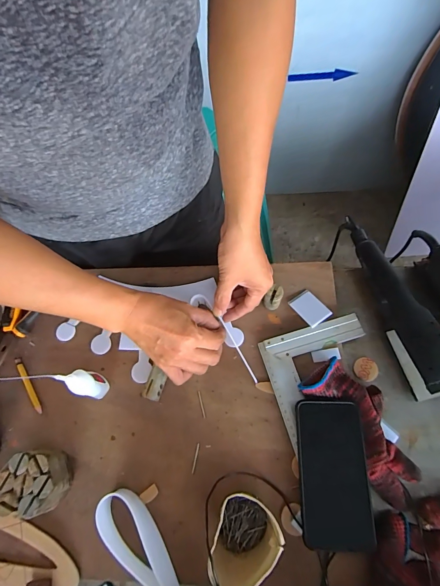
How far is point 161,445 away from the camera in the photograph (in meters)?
0.446

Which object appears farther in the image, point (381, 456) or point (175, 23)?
point (381, 456)

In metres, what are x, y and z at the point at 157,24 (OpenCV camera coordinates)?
(-0.044, -0.190, 0.230)

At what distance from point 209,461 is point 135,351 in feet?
0.617

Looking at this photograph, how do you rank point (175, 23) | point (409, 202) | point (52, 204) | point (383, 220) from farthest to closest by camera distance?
point (383, 220), point (409, 202), point (52, 204), point (175, 23)

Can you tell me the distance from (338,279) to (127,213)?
1.142 feet

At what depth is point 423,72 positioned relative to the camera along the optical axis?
0.981 meters

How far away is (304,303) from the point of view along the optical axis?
496mm

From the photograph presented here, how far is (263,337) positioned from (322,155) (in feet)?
3.486

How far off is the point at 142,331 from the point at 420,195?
43.80 inches

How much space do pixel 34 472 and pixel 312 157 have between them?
1.325 meters

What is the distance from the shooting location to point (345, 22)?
38.88 inches

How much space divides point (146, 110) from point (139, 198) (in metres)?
0.143

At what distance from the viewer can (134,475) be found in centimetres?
43.6

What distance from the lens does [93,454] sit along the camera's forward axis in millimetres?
448

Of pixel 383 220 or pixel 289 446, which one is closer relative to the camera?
pixel 289 446

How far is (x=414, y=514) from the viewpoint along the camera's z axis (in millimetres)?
398

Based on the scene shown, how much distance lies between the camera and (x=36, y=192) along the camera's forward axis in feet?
1.114

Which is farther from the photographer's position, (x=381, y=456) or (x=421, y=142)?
(x=421, y=142)

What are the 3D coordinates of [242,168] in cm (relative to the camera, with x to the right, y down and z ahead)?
(2.6, -14.7, 38.3)

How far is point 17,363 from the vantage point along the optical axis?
49.7 cm

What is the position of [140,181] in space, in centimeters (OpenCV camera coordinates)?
(-9.4, -13.3, 38.6)

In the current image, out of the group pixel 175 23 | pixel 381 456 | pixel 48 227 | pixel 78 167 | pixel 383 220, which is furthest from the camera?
pixel 383 220
